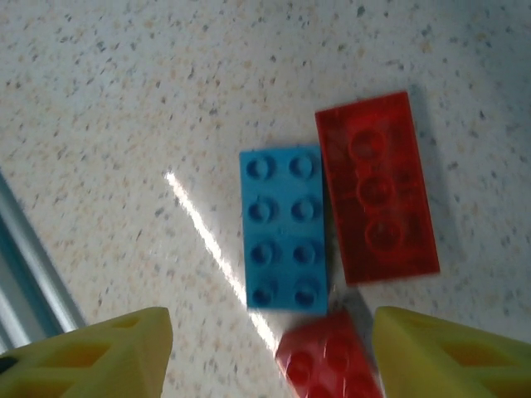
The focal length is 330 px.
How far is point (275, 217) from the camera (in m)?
0.12
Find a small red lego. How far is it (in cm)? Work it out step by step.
Location: (319, 356)
Edge pixels: (289, 382), (363, 353)
Span in the image = √((363 − 289)² + (382 − 353)²) = 79 px
Physical span ≈ 3.0 cm
Distance from the camera = focal length × physical span ÷ span in the image = 330 × 3.0 ÷ 79 = 12.5 cm
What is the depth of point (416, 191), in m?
0.11
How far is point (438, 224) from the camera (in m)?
0.13
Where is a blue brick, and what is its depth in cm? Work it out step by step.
Location: (283, 211)
Edge pixels: (280, 149), (287, 309)
Span in the image = √((287 − 280)² + (309 − 149)²) = 160 px
Physical span ≈ 6.1 cm
Distance from the camera = focal length × physical span ÷ span in the image = 330 × 6.1 ÷ 160 = 12.6 cm
